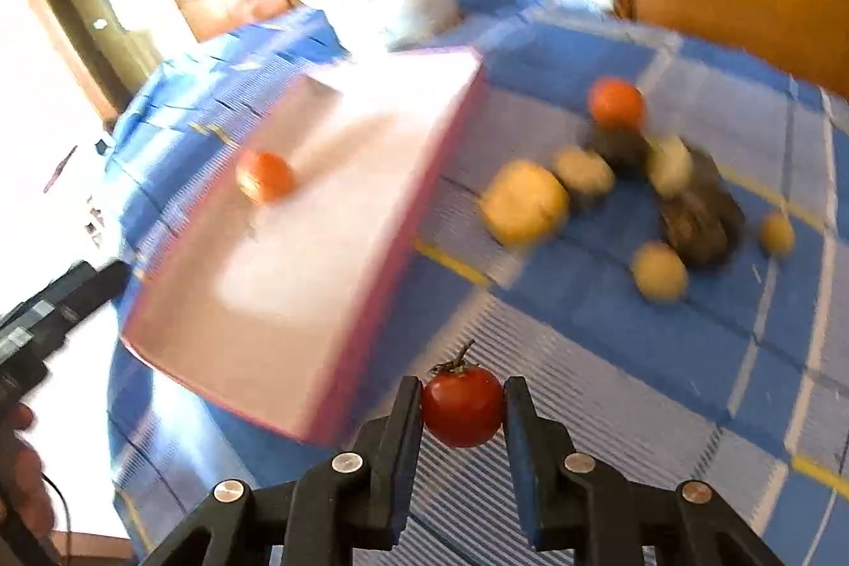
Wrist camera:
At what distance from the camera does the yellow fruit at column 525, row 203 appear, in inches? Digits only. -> 7.8
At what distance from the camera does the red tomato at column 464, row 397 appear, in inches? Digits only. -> 4.3
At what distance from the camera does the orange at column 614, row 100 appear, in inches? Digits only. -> 8.8
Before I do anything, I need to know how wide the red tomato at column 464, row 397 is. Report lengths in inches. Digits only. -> 1.0
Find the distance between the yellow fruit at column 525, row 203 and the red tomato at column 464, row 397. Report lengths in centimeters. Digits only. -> 11.8
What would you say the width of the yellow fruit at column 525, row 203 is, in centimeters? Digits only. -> 4.6
